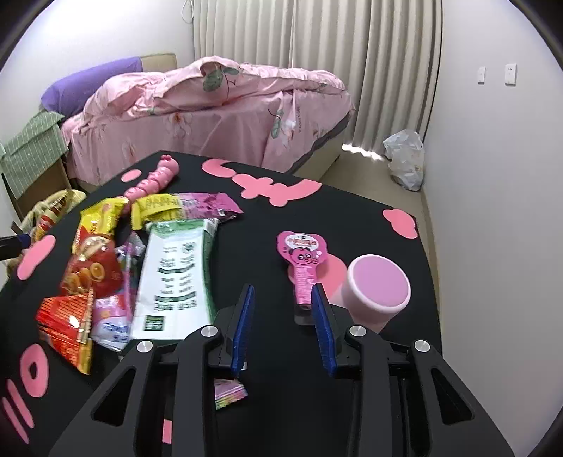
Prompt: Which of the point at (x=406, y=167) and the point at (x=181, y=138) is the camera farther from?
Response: the point at (x=406, y=167)

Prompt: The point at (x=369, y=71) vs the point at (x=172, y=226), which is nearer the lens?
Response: Looks like the point at (x=172, y=226).

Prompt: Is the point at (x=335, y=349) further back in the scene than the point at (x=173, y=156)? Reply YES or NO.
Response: NO

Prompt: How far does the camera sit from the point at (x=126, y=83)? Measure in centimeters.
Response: Close to 48.0 centimetres.

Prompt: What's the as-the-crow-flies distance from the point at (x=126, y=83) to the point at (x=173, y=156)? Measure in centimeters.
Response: Somewhere around 48.2 centimetres.

